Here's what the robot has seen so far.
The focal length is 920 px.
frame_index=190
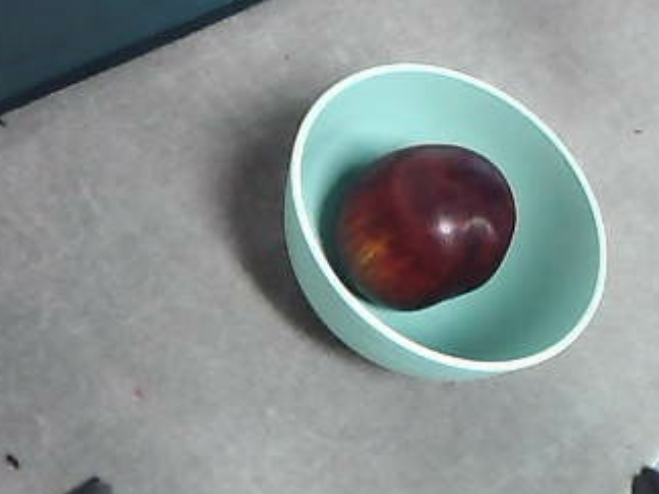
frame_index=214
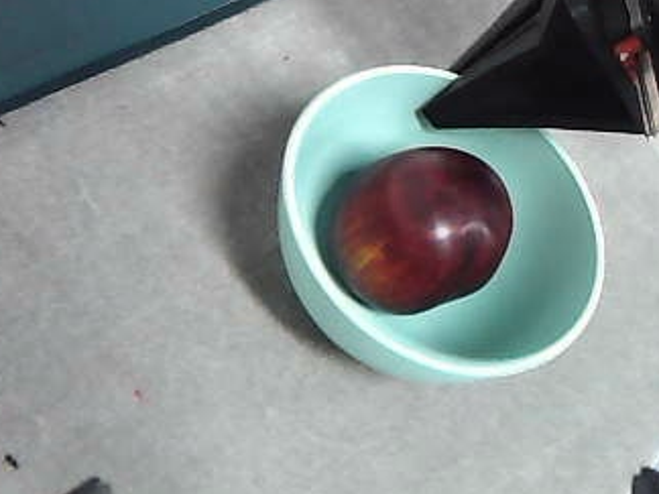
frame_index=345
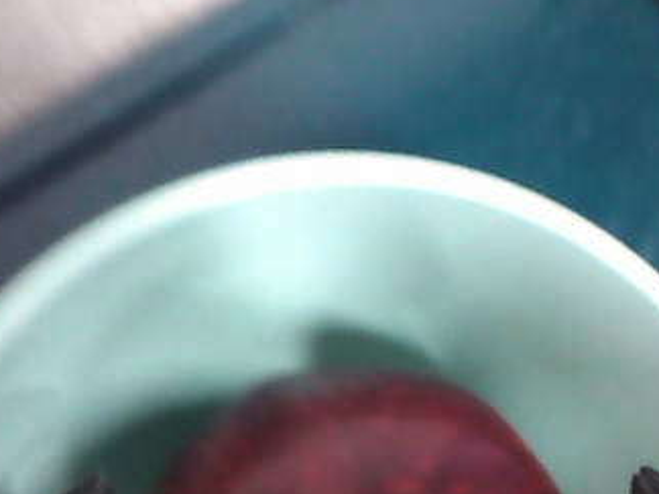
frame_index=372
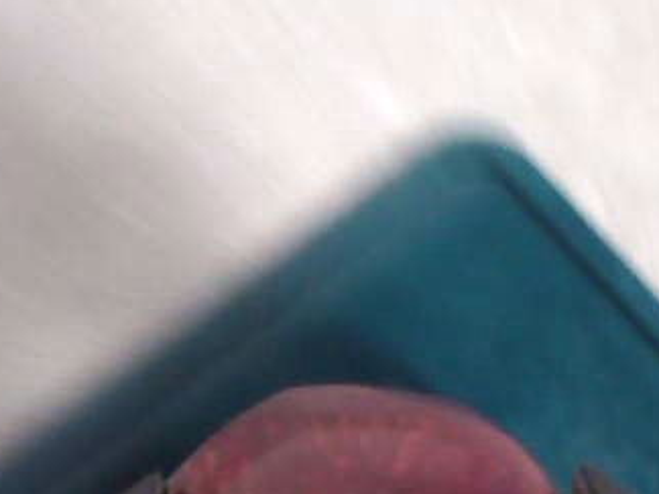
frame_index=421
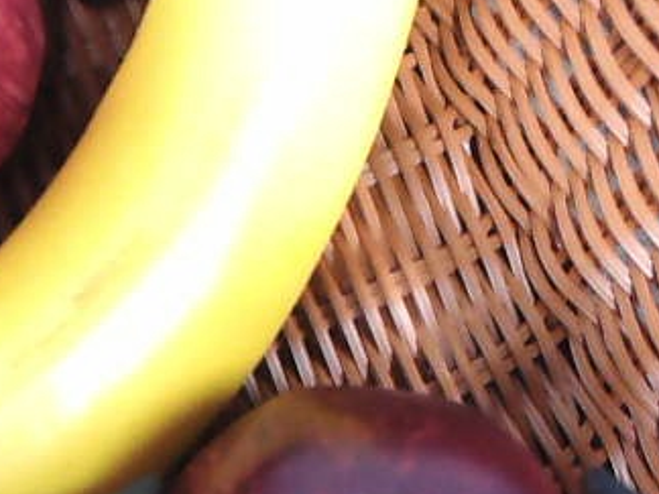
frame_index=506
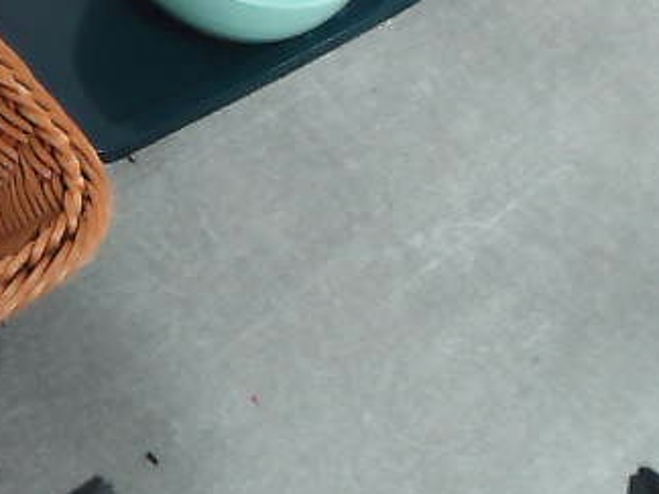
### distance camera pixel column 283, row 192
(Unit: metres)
0.392

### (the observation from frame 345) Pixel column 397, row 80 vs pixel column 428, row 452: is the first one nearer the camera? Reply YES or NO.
NO.

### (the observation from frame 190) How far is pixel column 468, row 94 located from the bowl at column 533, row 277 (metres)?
0.075

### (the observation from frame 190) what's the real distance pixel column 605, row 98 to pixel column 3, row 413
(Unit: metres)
0.313

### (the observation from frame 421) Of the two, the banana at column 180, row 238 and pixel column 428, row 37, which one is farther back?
pixel column 428, row 37

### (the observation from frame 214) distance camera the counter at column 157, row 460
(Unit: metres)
0.298

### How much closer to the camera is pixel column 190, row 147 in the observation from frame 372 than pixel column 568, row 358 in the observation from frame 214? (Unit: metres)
0.051

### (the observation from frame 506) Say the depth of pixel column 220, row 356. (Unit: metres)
0.352

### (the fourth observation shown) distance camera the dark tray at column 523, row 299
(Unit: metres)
0.314

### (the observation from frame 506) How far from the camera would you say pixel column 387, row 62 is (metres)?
0.440

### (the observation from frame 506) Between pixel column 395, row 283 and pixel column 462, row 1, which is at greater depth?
pixel column 462, row 1

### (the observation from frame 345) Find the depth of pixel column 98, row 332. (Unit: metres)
0.141

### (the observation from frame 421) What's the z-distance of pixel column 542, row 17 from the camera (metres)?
0.163

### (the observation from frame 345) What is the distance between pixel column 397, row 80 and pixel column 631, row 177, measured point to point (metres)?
0.055

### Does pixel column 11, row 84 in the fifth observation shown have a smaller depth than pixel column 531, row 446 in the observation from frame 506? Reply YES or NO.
YES.

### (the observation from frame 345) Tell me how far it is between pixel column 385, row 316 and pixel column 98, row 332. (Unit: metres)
0.053

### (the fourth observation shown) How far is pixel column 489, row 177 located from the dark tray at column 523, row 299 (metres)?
0.047

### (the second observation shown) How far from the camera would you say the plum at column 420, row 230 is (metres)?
0.311

